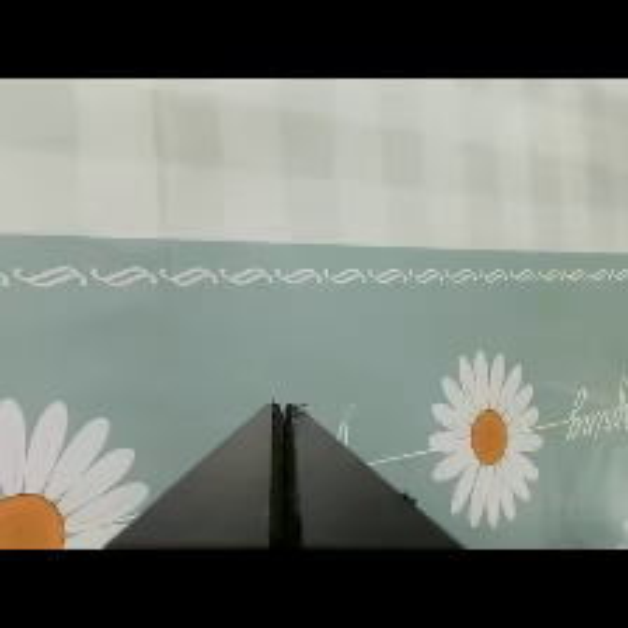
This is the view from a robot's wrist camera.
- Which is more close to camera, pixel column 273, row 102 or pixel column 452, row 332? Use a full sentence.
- Of pixel column 273, row 102 and pixel column 452, row 332, the camera is closer to pixel column 273, row 102.
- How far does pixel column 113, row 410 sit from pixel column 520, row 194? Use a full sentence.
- A string stretched from pixel column 520, row 194 to pixel column 113, row 410 would measure 34.0 cm.
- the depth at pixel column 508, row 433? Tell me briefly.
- Pixel column 508, row 433 sits 47.3 cm from the camera.
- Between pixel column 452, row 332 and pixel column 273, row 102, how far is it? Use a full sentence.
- The direct distance between pixel column 273, row 102 and pixel column 452, row 332 works out to 18.8 cm.
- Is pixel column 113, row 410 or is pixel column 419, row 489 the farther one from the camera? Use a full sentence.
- Of pixel column 113, row 410 and pixel column 419, row 489, the one with the larger depth is pixel column 419, row 489.
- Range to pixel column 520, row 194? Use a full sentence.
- From the viewpoint of this photo, pixel column 520, row 194 is 49.8 cm away.
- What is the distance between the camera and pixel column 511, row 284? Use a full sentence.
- Relative to the camera, pixel column 511, row 284 sits at a depth of 48.5 cm.
